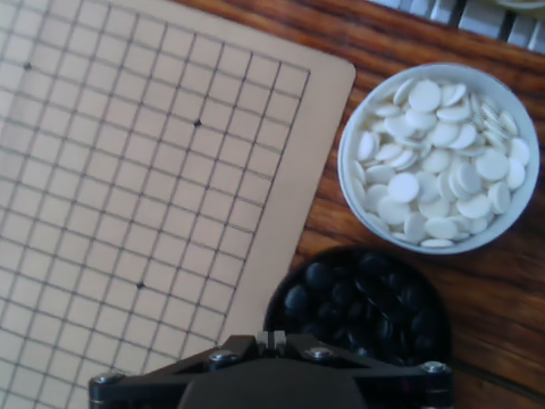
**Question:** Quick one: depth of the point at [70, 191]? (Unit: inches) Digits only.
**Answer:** 15.8

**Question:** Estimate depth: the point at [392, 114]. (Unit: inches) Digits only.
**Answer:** 13.7

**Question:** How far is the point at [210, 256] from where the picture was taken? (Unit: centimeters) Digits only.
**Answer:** 39.7

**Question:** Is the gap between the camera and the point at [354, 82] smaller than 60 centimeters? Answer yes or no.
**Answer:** Yes

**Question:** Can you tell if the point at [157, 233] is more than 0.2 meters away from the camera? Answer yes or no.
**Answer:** Yes

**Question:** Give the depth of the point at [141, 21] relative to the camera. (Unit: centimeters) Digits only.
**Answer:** 40.2

